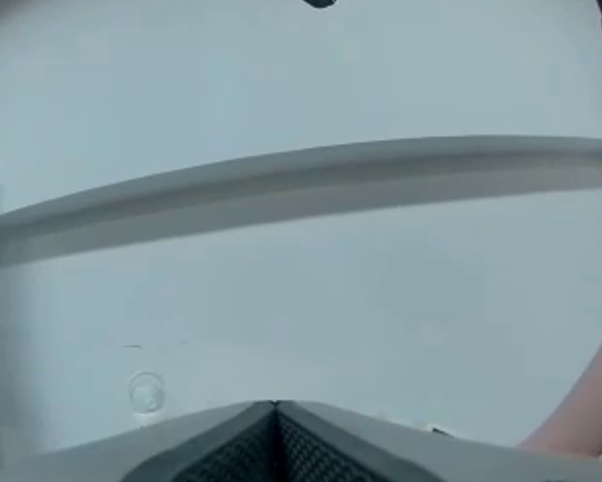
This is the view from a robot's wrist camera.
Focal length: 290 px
Find the depth of the point at (55, 133).
1) 78.5 centimetres 2) 41.3 centimetres
Answer: 1
I need the actual distance from the point at (319, 285) to the point at (38, 342), not the on-screen one.
1) 312.8 centimetres 2) 106.0 centimetres 3) 182.1 centimetres
Answer: 2
how about the point at (501, 34), is it farther than 72 centimetres from the camera
1) Yes 2) No
Answer: 1
Find the depth of the point at (22, 112).
1) 162.8 centimetres 2) 80.0 centimetres 3) 19.3 centimetres 4) 39.3 centimetres
Answer: 2
What's the z-distance of the point at (38, 342) from the camera?
1) 125.0 centimetres 2) 191.6 centimetres 3) 81.6 centimetres 4) 293.7 centimetres
Answer: 3
What's the camera's distance to the point at (137, 213)?
1) 63.1 centimetres 2) 89.8 centimetres 3) 31.1 centimetres 4) 44.3 centimetres
Answer: 2
